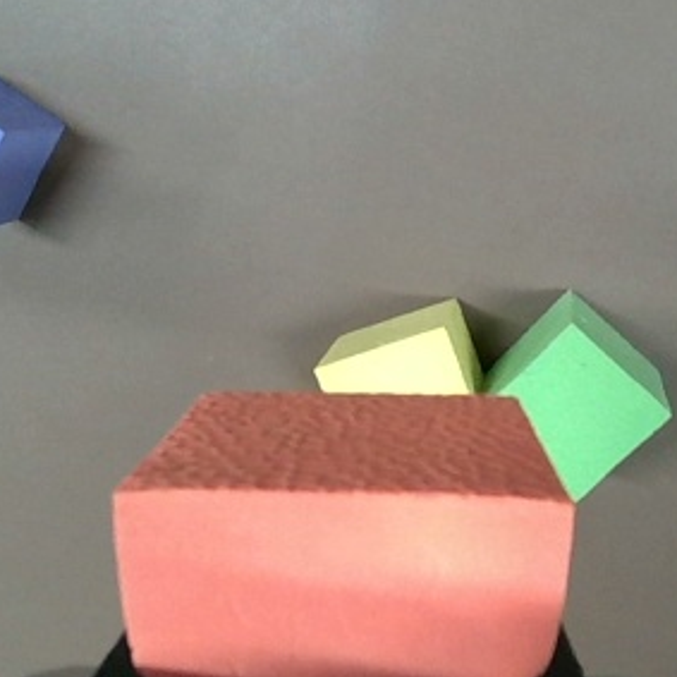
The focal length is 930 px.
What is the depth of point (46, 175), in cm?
47.7
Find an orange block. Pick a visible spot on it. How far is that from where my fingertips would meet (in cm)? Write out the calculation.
Where the fingertips would meet: pixel (353, 655), depth ≈ 16.4 cm
Orange block: pixel (343, 563), depth ≈ 11.9 cm
Ahead = object depth − fingertip depth = 11.9 − 16.4 = -4.5 cm
Right of the fingertips ≈ 0.2 cm
Down from the fingertips ≈ -2.9 cm
Straight-line distance = √(ahead² + right² + down²) = √((-4.5)² + 0.2² + (-2.9)²) = 5.4 cm
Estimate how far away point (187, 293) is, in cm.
48.1
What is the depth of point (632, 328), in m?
0.45
